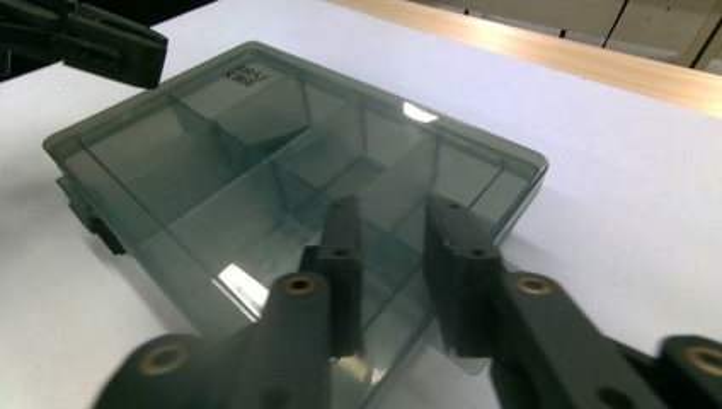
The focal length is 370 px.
Q1. Which is farther from the spot the photo was taken from, the spot at pixel (70, 326) or the spot at pixel (676, 132)?
Options: the spot at pixel (70, 326) | the spot at pixel (676, 132)
A1. the spot at pixel (676, 132)

Q2. Need depth of the box located at (281, 162) from the camera.
Options: 16 cm | 12 cm | 23 cm
A2. 16 cm

Q3. Depth to the spot at pixel (166, 261), please.
Options: 3 cm | 25 cm | 13 cm | 6 cm
A3. 13 cm

Q4. Distance from camera to the spot at pixel (329, 38): does it exceed 70 cm?
Options: No | Yes
A4. No

Q5. Range to the spot at pixel (295, 135)?
Options: 39 cm | 18 cm
A5. 18 cm

Q6. If you measured straight from the box located at (281, 162) to the spot at pixel (334, 43) with a ruler, what would you get?
Options: 21 cm | 5 cm | 8 cm | 13 cm
A6. 21 cm

Q7. Is the spot at pixel (302, 140) nearer the camera than the spot at pixel (334, 43), or is it the reverse?
Options: the spot at pixel (302, 140) | the spot at pixel (334, 43)
A7. the spot at pixel (302, 140)

